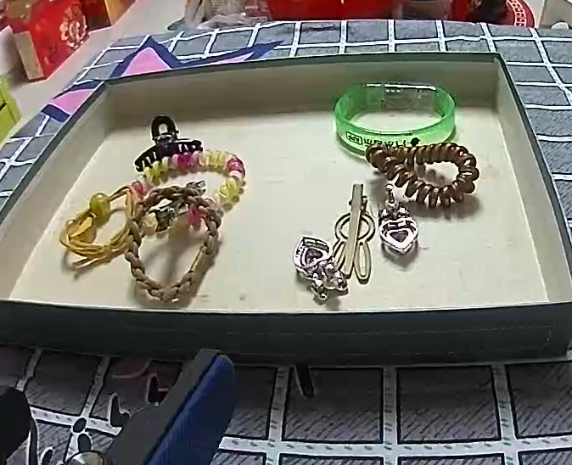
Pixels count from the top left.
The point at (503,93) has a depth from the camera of 30 cm.
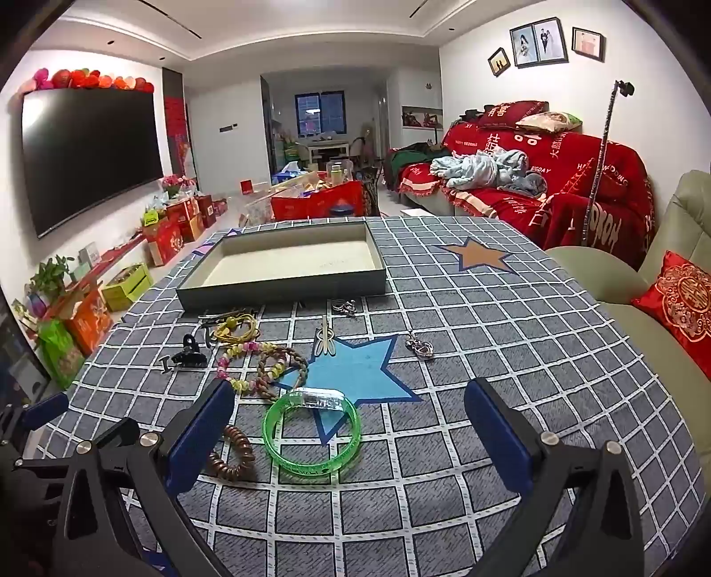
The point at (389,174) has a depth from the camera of 268 cm.
